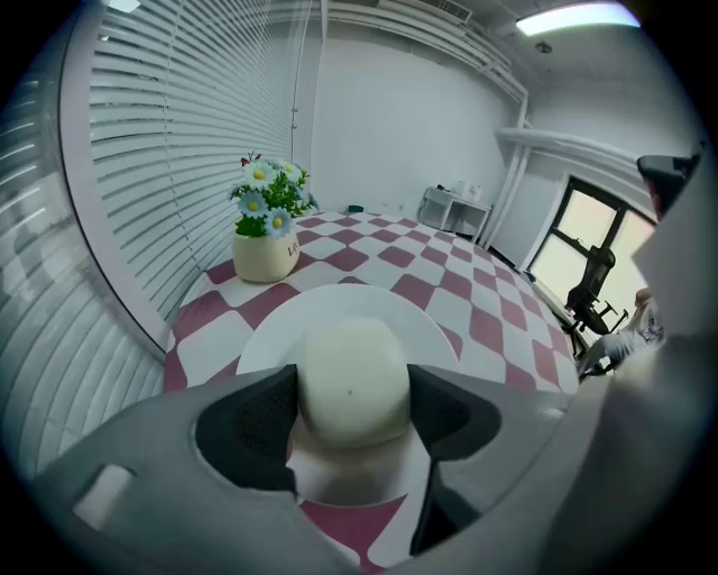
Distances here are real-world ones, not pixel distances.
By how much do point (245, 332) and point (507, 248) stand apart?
140.17 inches

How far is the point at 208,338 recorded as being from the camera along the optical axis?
16.4 cm

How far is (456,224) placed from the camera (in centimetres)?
269.7

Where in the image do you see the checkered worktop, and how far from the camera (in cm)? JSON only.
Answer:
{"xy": [478, 304], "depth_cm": 27.2}

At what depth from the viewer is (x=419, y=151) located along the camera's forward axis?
1.939 m

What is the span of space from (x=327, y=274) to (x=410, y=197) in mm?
2641

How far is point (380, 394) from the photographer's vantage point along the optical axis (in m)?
0.075

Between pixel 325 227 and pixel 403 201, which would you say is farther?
pixel 403 201

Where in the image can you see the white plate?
[278, 326]

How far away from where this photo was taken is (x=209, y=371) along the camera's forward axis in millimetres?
136

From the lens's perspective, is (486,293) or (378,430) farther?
(486,293)

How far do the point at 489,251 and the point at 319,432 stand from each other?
3.704 m

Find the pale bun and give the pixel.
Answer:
[349, 346]

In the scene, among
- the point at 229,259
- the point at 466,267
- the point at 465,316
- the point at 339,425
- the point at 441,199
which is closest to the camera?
the point at 339,425

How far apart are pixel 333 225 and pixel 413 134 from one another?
96.02 inches

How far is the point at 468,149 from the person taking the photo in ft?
6.354

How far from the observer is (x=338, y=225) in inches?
18.93

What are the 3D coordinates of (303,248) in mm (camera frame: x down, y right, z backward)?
(-78, -111, -353)

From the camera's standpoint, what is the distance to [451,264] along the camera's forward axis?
1.238ft

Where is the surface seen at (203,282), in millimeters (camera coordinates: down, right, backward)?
(-4, -262, -235)
